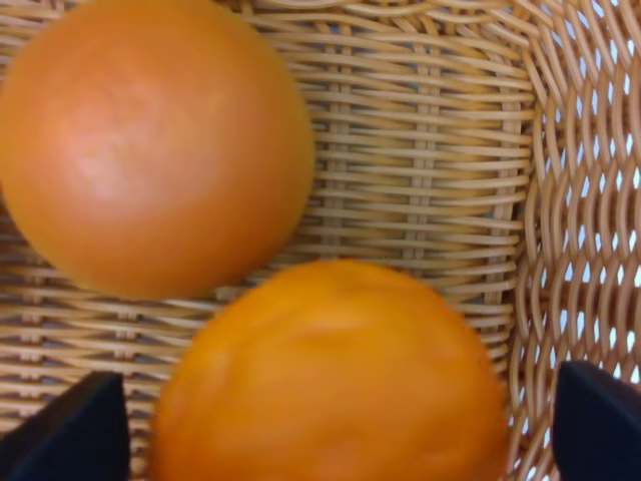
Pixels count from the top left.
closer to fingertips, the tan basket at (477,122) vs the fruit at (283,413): The fruit
